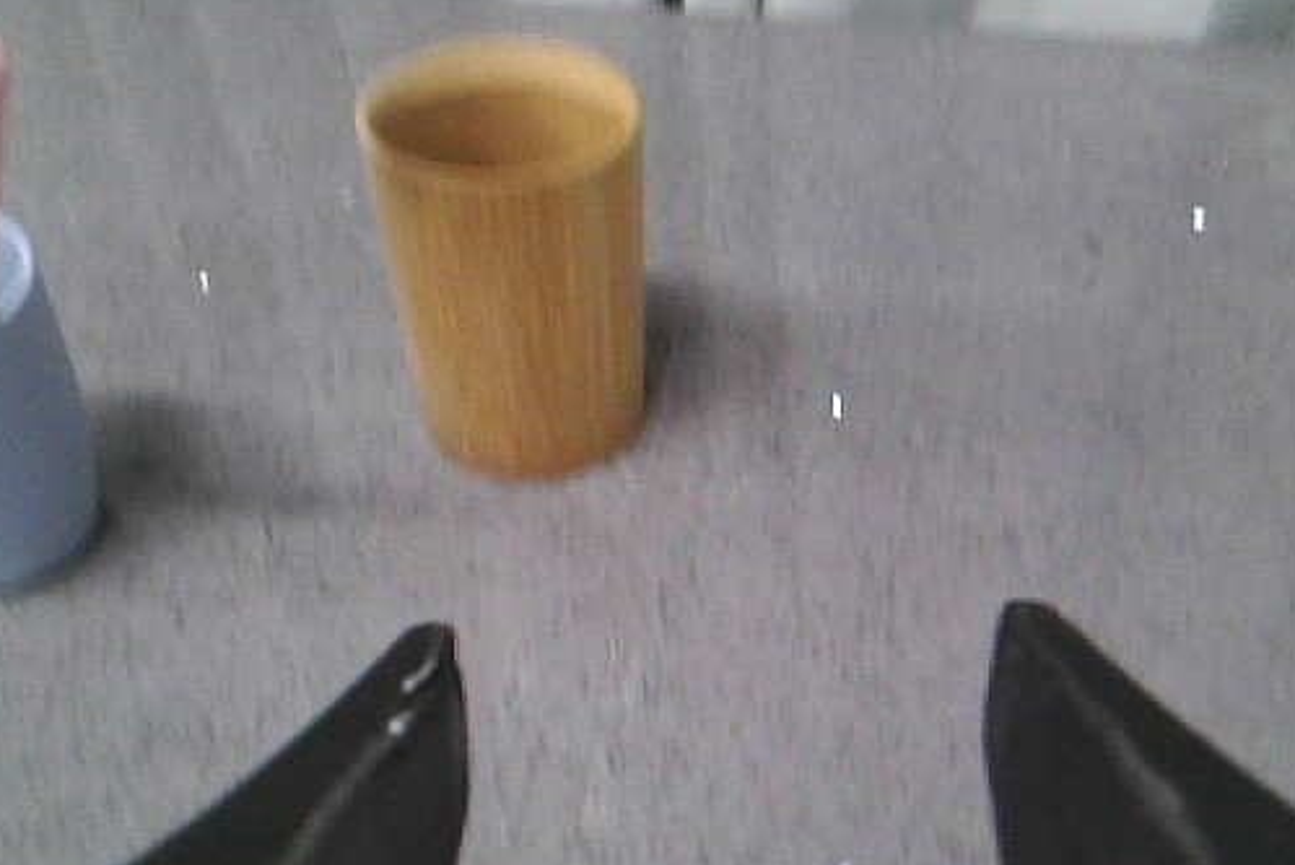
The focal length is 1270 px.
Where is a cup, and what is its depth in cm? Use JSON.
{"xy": [502, 141], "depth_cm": 41.2}
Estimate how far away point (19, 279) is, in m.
0.349
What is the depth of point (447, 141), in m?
0.404
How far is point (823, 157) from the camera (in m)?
0.590
